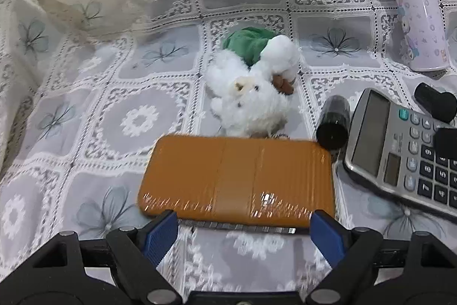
Going from the grey calculator near (390, 156) to the green plush near (247, 42) in camera left/right, up/down and forward/back terms: 12.2 cm to the left, 12.1 cm up and 6.8 cm forward.
Compared with the grey calculator, the white fluffy plush animal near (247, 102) sits to the left in the photo.
In this picture, the brown textured case near (224, 180) is positioned, with respect to the grey calculator, to the left.
In this shot, the vertical image direction of the green plush with respect to the white fluffy plush animal is up.
In image terms, the vertical direction the white fluffy plush animal must move to reach the brown textured case near (224, 180) is down.
